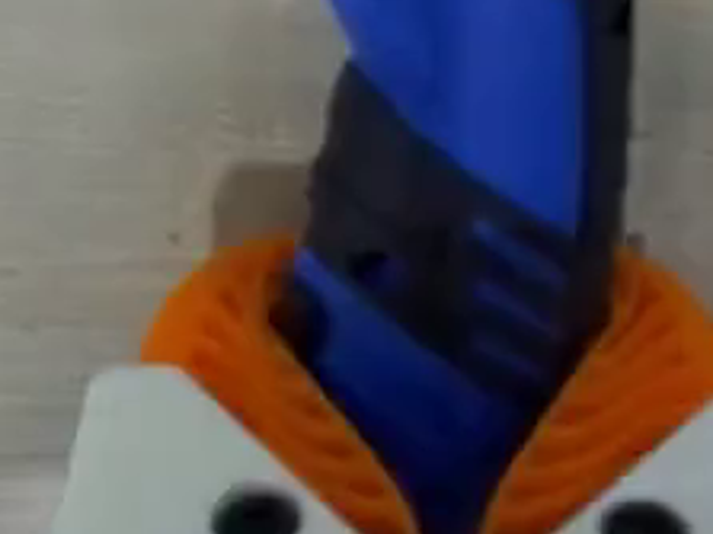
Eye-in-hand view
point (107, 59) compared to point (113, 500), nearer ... Point (113, 500).
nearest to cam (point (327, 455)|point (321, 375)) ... Point (327, 455).
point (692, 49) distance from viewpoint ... 19.2 cm.
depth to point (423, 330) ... 17.7 cm.
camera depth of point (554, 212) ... 17.1 cm.
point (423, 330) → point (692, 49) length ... 6.7 cm.
